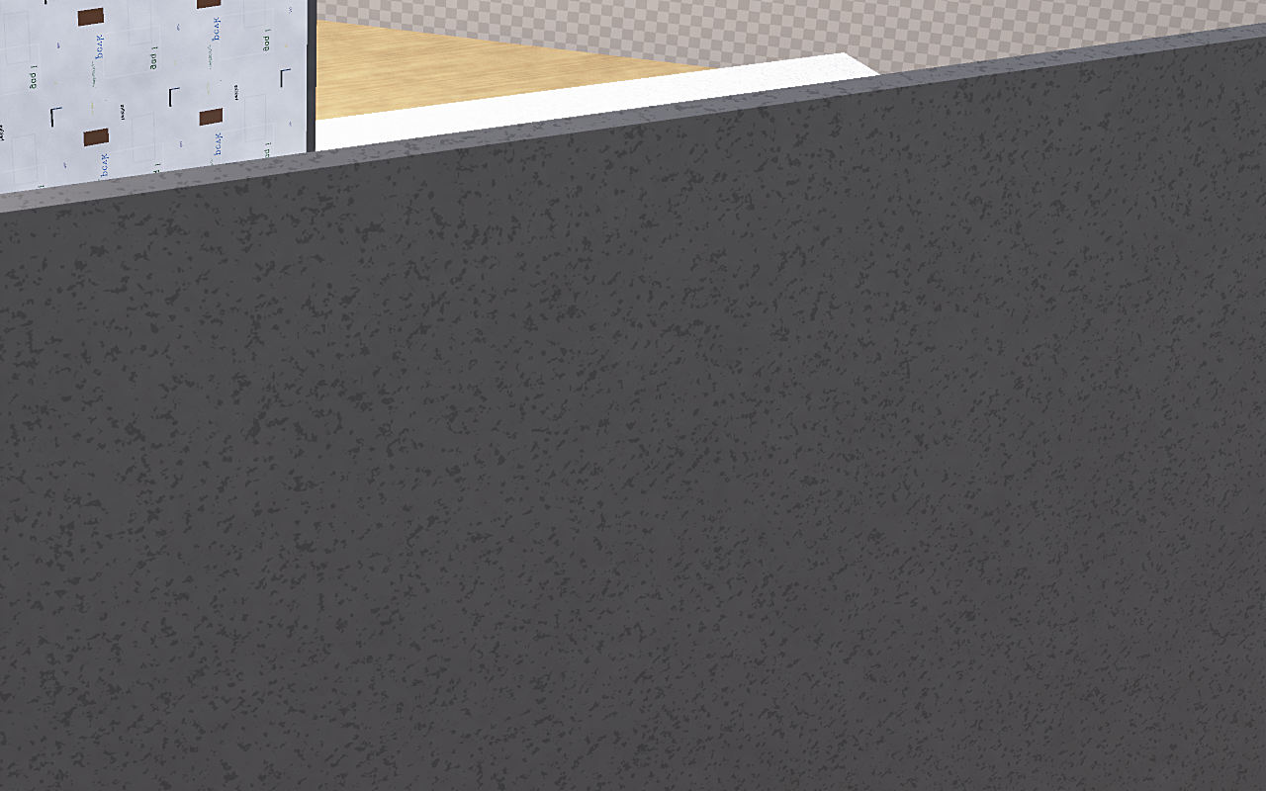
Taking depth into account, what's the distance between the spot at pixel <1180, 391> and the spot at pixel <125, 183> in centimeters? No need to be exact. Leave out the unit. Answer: 75
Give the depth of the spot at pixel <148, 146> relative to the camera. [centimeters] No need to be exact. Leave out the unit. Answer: 168
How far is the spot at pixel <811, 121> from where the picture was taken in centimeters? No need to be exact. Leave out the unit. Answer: 120
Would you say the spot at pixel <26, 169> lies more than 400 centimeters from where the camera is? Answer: No
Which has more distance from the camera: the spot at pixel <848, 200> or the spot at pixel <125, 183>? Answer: spot at pixel <848, 200>
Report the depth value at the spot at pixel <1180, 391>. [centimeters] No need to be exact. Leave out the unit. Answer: 146
